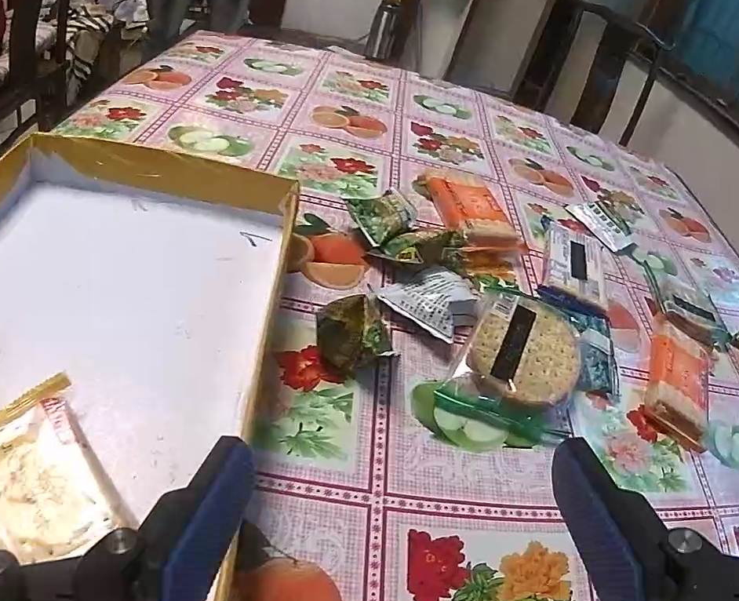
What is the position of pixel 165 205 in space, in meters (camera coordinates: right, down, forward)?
(-0.152, -0.071, 0.332)

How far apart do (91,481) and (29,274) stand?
16.0cm

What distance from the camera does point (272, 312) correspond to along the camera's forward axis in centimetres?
24.0

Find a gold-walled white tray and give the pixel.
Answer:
(283,223)

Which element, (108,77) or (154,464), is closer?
(154,464)

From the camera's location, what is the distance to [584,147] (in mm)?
683

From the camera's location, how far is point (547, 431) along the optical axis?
0.28 m

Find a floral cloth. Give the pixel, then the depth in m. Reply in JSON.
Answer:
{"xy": [487, 584], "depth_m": 0.198}

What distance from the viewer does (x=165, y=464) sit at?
0.20m

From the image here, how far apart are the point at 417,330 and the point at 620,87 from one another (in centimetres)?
181.6

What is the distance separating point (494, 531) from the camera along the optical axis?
0.22m

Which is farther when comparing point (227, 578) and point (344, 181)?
point (344, 181)

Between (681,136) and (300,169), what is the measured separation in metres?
1.67

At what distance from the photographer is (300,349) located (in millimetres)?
279

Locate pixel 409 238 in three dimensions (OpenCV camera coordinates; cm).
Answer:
(2.8, -4.5, 34.6)

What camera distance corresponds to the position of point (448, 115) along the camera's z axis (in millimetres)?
610

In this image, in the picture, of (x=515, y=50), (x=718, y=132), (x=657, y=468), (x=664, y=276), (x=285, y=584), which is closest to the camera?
(x=285, y=584)

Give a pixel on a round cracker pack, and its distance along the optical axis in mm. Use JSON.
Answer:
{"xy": [522, 344], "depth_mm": 288}

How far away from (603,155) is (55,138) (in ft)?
2.40

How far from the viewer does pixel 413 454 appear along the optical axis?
24.4 centimetres
